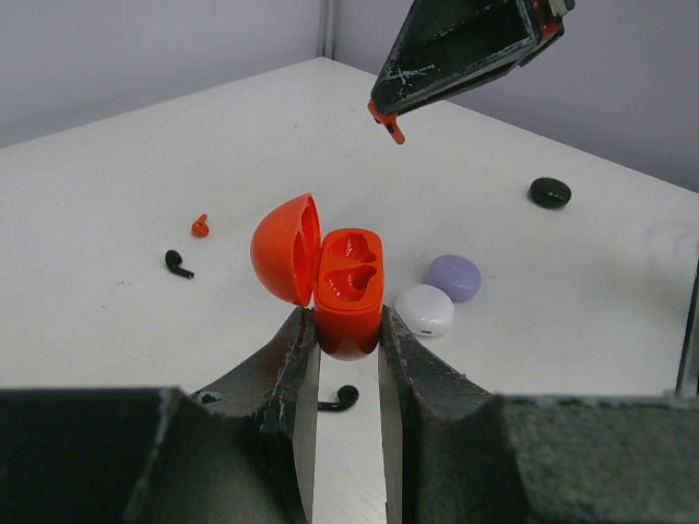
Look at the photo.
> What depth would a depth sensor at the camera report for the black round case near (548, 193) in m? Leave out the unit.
0.515
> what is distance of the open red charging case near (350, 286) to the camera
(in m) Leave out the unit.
0.129
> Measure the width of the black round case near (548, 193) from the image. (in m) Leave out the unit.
0.048
